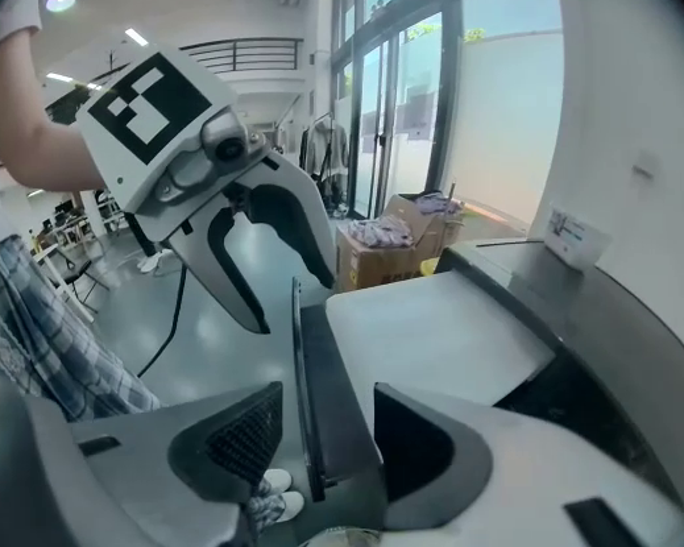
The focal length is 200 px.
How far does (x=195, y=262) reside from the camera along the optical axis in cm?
11.4

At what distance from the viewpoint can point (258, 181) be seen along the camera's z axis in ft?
0.426

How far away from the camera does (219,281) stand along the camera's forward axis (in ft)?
0.398

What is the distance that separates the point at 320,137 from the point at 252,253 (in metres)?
1.986

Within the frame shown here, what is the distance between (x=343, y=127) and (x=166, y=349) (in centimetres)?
373.3

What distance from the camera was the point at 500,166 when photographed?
40.88 inches

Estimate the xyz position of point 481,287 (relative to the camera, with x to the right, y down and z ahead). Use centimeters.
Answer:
(18.3, 1.6, 23.2)

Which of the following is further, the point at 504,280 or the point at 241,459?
the point at 504,280

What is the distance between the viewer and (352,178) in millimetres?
3043

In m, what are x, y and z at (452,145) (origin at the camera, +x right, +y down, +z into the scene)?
(0.886, -1.029, 1.357)

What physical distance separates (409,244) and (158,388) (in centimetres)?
172.8

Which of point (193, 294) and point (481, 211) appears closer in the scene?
point (481, 211)

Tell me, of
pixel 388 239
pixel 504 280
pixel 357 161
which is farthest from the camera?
pixel 357 161

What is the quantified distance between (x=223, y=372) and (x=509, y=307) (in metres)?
1.248

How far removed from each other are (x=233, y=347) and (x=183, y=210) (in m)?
1.230

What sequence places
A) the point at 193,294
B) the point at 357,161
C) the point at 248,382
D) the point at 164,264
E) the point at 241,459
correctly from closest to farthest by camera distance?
the point at 241,459 → the point at 248,382 → the point at 193,294 → the point at 164,264 → the point at 357,161

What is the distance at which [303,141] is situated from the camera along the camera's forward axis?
2949 millimetres

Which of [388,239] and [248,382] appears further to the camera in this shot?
[388,239]

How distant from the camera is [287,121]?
390.1cm

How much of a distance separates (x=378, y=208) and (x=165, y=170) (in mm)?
2630

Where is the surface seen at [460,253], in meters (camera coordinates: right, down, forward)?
(0.174, -0.031, 0.271)

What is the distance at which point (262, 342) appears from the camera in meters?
1.136

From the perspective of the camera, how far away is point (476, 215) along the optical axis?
4.206ft
